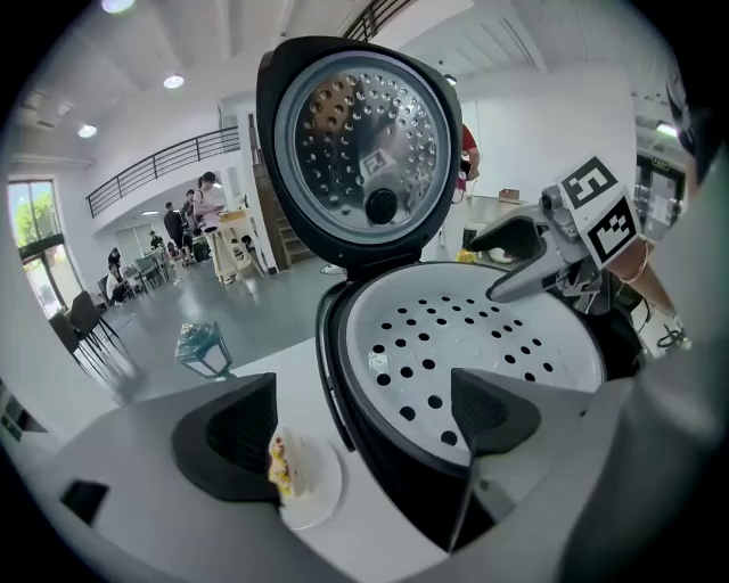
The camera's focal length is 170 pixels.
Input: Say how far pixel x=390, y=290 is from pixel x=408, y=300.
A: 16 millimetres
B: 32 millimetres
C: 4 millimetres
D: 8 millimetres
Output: B
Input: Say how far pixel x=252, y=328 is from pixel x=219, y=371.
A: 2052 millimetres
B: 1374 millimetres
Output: B
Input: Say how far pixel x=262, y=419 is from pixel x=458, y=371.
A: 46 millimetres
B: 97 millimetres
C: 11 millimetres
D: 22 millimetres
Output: B
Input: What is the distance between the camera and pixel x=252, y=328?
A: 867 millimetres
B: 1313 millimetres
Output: B
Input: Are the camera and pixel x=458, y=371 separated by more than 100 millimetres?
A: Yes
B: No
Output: B
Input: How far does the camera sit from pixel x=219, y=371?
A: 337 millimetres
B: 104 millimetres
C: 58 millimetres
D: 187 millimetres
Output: D
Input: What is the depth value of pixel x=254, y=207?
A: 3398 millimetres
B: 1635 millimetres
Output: B
